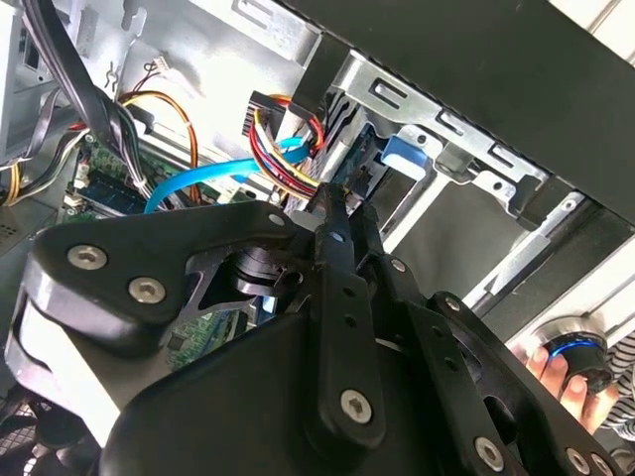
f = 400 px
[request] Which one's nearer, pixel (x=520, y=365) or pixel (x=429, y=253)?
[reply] pixel (x=520, y=365)
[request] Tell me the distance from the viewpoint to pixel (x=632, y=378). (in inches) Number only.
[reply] 24.7
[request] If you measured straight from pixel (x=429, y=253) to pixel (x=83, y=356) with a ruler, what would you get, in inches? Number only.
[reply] 8.9
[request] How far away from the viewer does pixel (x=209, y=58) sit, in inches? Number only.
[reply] 10.9
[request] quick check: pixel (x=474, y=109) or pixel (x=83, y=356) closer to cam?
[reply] pixel (x=83, y=356)
